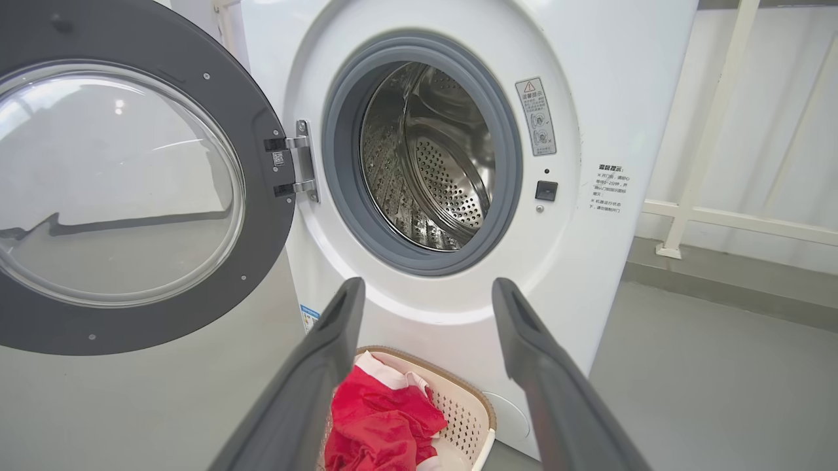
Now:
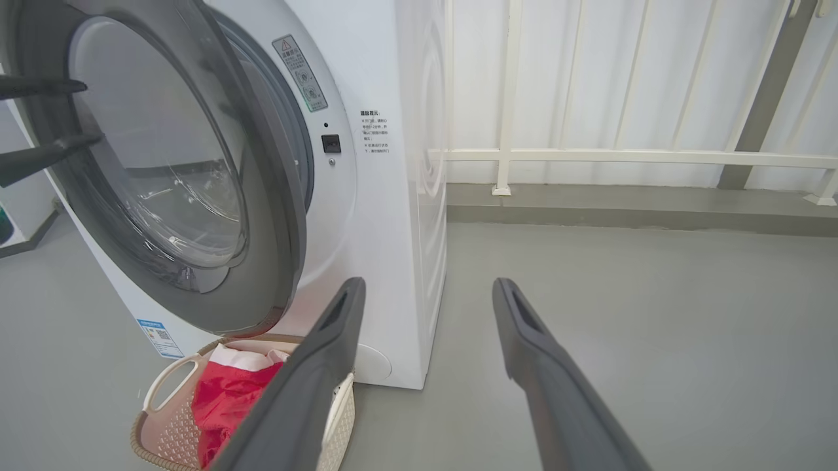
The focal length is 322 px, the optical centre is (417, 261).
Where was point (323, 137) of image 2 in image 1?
[539, 183]
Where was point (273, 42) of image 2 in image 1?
[517, 83]
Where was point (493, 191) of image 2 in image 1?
[658, 250]
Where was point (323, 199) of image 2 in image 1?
[515, 243]
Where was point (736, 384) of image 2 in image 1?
out of view
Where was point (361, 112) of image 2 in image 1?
[600, 166]
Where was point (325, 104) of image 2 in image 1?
[553, 151]
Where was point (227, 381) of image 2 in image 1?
[367, 390]
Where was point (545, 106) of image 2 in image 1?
[746, 164]
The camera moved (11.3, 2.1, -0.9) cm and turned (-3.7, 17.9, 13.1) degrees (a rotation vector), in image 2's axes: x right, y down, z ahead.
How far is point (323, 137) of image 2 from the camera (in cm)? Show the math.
In image 1: (539, 183)
Lens distortion: small
With the camera's turn undone = (539, 183) rotated by (3.7, -17.9, -13.1) degrees = (413, 152)
Disparity in x = 413 - 323 = 90 px
Pixels from centre = 413 - 417 = -4 px
Depth = (focal length × move right - pixels from centre × move ahead) / disparity = (322 × 11.3 - (-4) × (-0.9)) / 90 = (3638.6 - 3.6) / 90 = 3635 / 90 = 40.4 cm
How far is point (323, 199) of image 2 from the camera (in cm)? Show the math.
In image 1: (515, 243)
Lens distortion: small
With the camera's turn undone = (515, 243) rotated by (3.7, -17.9, -13.1) degrees = (404, 213)
Disparity in x = 404 - 323 = 81 px
Pixels from centre = 404 - 417 = -13 px
Depth = (focal length × move right - pixels from centre × move ahead) / disparity = (322 × 11.3 - (-13) × (-0.9)) / 81 = (3638.6 - 11.7) / 81 = 3626.9 / 81 = 44.8 cm
